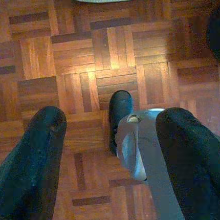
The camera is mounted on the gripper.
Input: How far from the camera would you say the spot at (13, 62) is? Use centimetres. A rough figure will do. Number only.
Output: 62
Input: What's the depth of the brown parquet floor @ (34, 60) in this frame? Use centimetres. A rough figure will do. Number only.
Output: 63
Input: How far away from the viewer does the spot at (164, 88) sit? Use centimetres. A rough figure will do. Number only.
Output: 65
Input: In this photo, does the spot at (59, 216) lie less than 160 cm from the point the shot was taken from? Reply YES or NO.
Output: YES
